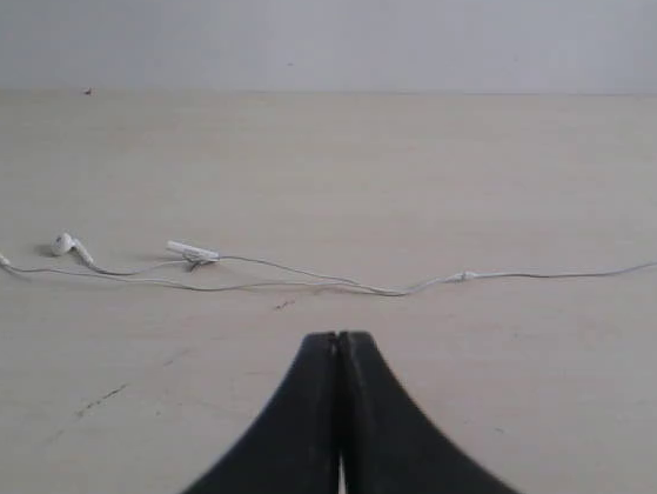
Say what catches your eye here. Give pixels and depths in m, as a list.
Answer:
- earbuds (65, 245): 0.427 m
- inline remote (192, 251): 0.426 m

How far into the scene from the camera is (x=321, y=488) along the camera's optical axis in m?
0.067

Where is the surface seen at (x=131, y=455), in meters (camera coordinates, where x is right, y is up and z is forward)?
(-0.100, -0.105, 0.301)

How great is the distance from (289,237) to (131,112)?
0.282 meters

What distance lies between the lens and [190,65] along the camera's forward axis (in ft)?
2.097

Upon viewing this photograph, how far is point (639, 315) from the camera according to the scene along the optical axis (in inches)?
15.15

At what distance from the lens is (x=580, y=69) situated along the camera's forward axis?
0.658m

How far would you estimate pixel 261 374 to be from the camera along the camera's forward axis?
0.343 m

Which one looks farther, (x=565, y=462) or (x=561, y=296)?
(x=561, y=296)

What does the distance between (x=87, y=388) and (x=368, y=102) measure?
43.8 centimetres

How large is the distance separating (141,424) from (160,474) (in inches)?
1.31

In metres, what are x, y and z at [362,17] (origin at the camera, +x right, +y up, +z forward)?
(0.036, 0.246, 0.611)

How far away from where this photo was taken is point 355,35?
62.4 centimetres

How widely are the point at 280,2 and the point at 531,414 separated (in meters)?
0.472

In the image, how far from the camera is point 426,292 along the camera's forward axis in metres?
0.400

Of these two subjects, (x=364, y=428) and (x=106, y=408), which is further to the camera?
(x=106, y=408)

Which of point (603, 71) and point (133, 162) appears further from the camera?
point (603, 71)

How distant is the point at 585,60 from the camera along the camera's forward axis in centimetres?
65.1
